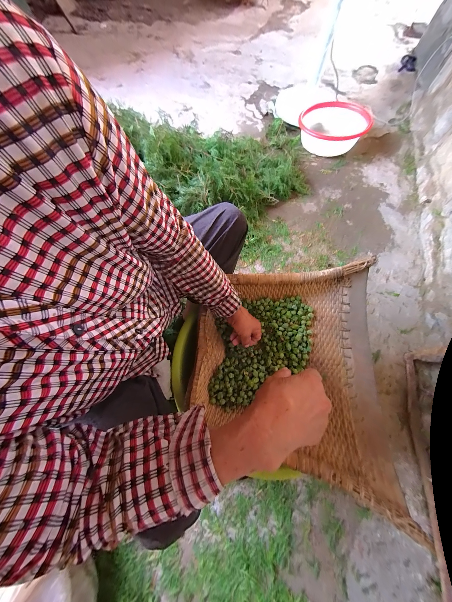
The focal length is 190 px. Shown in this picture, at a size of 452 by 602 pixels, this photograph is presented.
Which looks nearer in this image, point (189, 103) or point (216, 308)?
point (216, 308)

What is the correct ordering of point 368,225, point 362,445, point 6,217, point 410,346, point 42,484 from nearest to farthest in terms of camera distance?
1. point 6,217
2. point 42,484
3. point 362,445
4. point 410,346
5. point 368,225

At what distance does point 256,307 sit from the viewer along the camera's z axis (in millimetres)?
550

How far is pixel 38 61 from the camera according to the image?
0.12 meters

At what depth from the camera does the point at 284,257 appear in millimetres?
822

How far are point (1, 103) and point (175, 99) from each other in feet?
5.32

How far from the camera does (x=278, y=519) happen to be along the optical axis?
1.657 ft

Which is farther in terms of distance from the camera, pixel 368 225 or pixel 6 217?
pixel 368 225

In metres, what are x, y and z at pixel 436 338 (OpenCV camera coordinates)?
(0.717, 0.130, 0.649)

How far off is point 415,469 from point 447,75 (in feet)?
6.14

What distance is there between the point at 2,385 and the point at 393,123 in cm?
192.7

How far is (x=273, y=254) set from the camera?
82.1 centimetres

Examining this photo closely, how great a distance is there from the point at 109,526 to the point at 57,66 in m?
0.35

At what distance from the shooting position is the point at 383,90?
1253 millimetres

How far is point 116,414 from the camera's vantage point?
0.28m

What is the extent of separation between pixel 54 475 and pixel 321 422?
0.832 ft

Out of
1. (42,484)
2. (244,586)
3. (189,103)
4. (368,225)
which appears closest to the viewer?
(42,484)

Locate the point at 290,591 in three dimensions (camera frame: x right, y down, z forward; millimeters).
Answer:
(154, 693, 454)

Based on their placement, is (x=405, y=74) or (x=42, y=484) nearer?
(x=42, y=484)

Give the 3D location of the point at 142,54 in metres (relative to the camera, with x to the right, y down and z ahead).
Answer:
(-0.616, -1.823, 1.409)

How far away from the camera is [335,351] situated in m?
0.49

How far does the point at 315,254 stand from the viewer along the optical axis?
0.84 metres

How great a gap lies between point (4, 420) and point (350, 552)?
784mm
